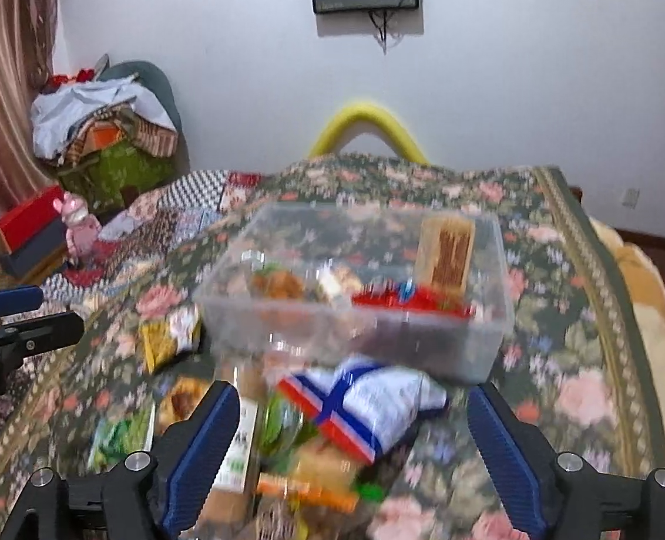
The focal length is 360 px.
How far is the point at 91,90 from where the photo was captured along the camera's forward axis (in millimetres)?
1292

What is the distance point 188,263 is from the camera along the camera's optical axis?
46.4 cm

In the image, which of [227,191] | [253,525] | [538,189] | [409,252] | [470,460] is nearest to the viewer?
[253,525]

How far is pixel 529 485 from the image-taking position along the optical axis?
0.195 feet

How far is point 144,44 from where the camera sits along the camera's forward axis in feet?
4.495

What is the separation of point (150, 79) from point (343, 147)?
98.9cm

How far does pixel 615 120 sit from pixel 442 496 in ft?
5.365

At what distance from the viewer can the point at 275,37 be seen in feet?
4.212

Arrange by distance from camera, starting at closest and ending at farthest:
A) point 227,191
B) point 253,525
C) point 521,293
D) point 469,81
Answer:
1. point 253,525
2. point 521,293
3. point 227,191
4. point 469,81

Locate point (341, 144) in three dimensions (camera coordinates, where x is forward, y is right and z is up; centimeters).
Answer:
(150.7, 3.2, 54.2)

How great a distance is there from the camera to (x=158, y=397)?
30.7 cm

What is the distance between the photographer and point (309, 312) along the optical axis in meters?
0.267

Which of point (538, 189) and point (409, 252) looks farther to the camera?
point (538, 189)

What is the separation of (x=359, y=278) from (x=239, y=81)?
140.9 cm

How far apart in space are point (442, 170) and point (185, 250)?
0.609 metres

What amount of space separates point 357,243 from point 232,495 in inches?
11.55

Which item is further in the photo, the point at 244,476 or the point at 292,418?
the point at 292,418

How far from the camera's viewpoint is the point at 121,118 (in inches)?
51.03

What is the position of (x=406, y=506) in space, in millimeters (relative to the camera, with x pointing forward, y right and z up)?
(195, 47, -152)

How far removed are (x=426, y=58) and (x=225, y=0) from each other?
0.890 m

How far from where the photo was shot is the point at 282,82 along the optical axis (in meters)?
1.399

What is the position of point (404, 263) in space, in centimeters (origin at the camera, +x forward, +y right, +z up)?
(40.7, 8.1, 0.8)

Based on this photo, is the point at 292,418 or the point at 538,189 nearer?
the point at 292,418
